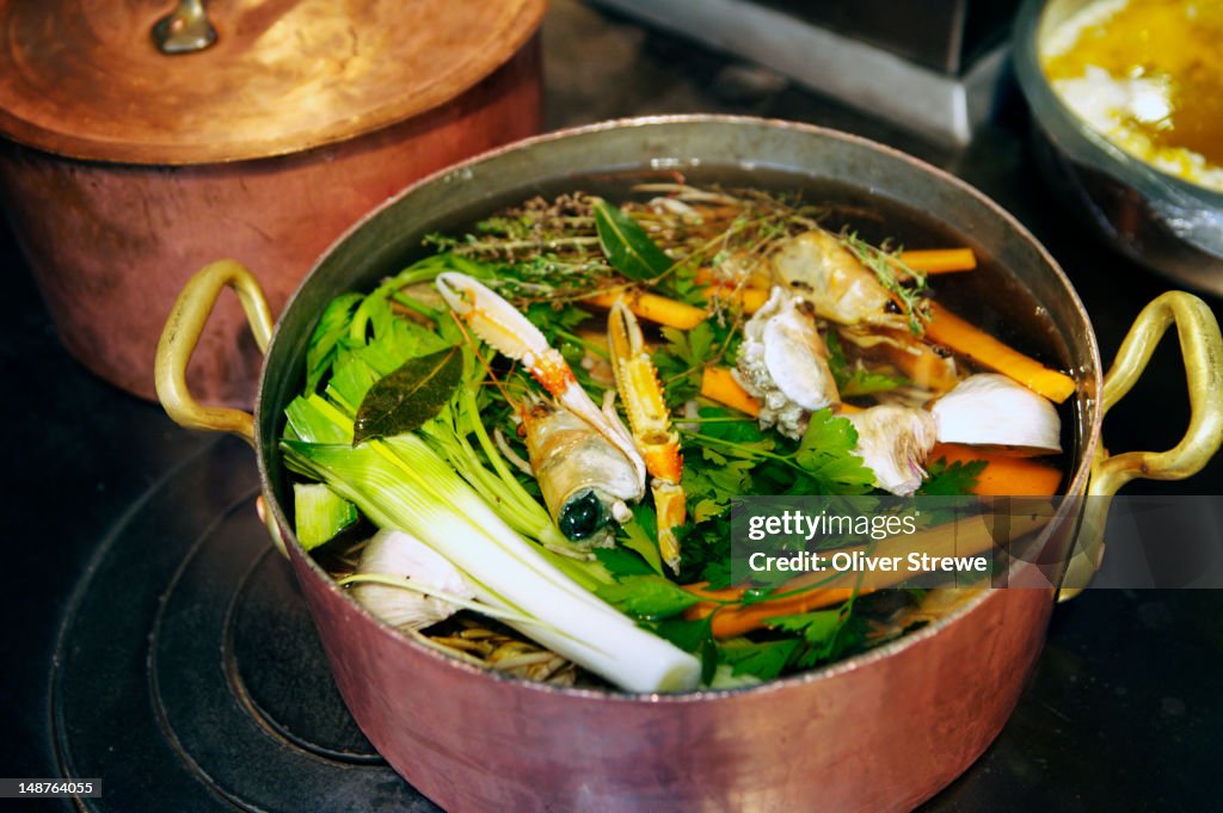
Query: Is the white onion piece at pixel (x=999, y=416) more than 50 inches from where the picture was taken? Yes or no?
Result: No.
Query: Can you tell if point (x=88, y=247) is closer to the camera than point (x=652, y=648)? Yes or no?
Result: No.
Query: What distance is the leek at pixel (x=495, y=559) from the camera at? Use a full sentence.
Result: The picture puts the leek at pixel (x=495, y=559) at a depth of 22.6 inches.
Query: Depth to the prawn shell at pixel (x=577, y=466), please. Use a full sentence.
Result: In this image, the depth of the prawn shell at pixel (x=577, y=466) is roughly 22.7 inches.
